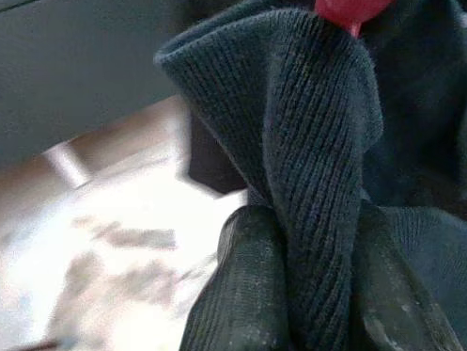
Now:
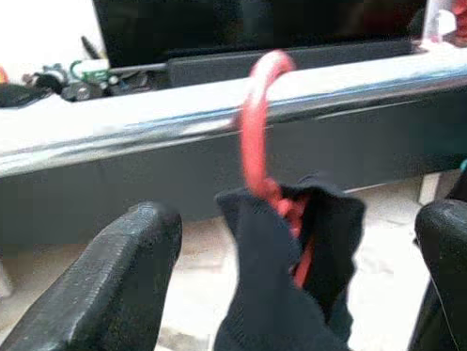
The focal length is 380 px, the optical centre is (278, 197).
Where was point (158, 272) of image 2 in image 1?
on the gripper
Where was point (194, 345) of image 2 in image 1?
[165, 237]
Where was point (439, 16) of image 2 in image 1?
out of view
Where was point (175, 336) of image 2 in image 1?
[144, 234]
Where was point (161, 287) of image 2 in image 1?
on the gripper
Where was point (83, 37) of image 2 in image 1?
out of view
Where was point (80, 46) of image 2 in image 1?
out of view
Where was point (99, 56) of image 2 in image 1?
out of view
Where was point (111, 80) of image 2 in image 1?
out of view
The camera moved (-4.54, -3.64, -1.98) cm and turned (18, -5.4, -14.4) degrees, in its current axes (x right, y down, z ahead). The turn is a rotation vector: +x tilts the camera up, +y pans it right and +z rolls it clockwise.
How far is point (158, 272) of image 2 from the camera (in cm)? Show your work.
Match in image 1: it moves with the camera, so can't triangulate
Depth ≈ 8.4 cm
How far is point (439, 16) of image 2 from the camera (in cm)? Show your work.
Match in image 1: out of view, so can't triangulate
Depth ≈ 116.8 cm
